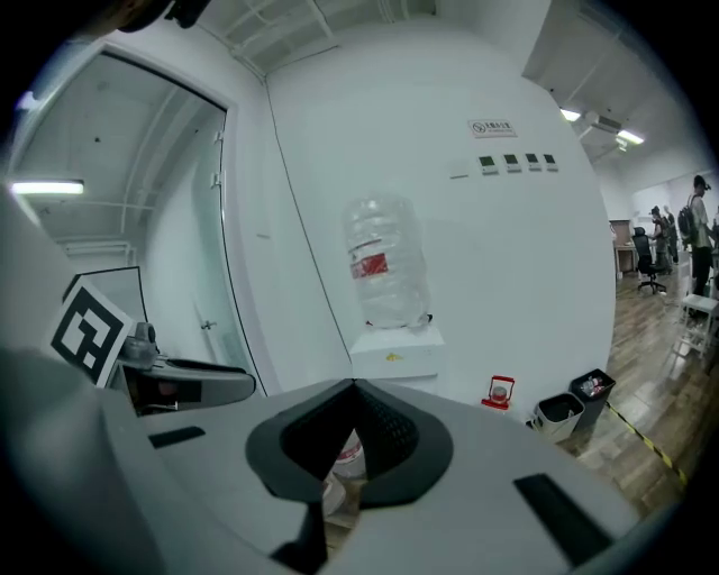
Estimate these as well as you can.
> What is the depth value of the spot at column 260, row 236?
I'd say 0.778 m.
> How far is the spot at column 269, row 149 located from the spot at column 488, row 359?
Roughly 1.650 m in a straight line.
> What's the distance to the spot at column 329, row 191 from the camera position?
About 0.740 m from the camera.
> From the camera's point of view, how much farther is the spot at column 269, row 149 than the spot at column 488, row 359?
By about 0.145 m.
